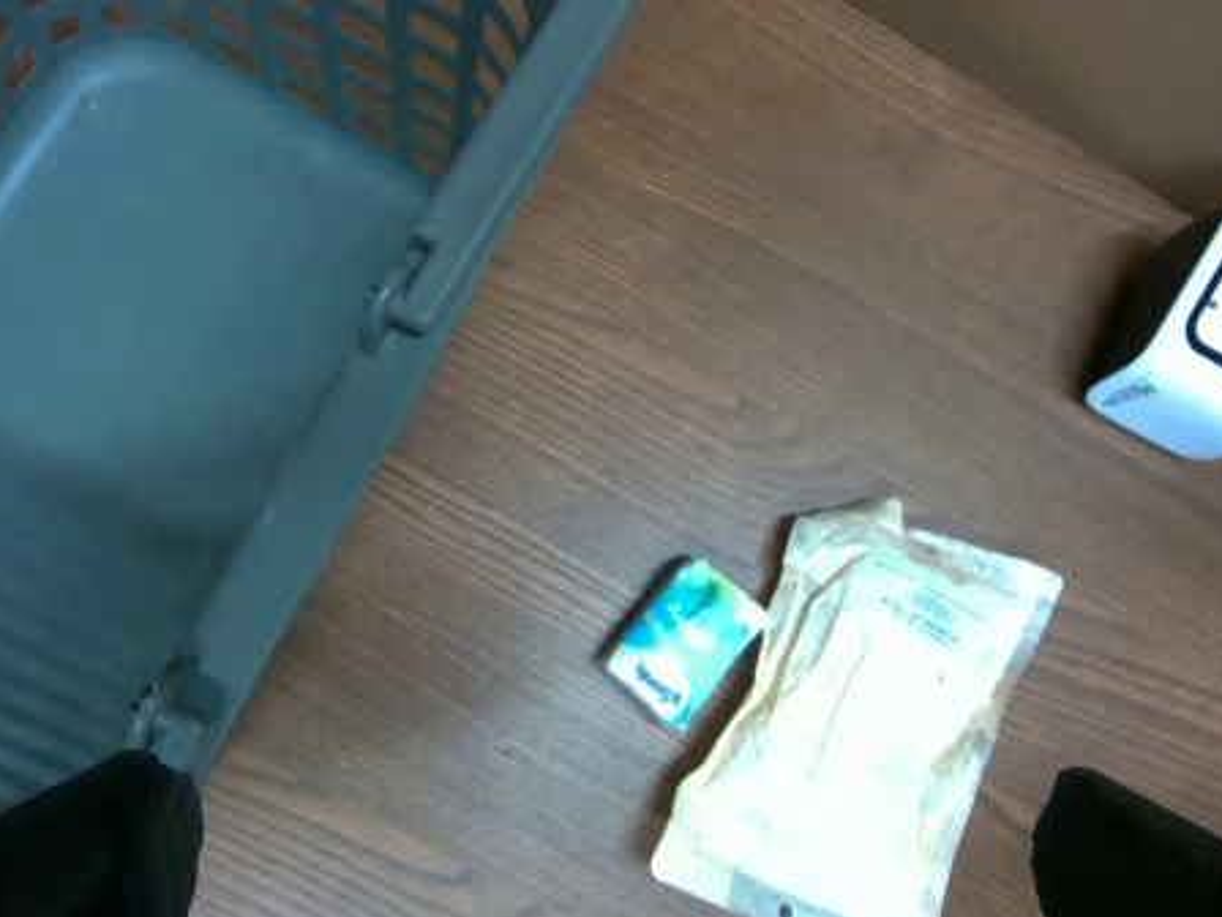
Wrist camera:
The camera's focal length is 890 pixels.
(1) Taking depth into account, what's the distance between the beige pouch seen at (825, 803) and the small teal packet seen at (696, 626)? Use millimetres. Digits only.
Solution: 108
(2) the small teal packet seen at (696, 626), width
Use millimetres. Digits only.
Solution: 50
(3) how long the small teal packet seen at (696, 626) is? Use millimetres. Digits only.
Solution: 73
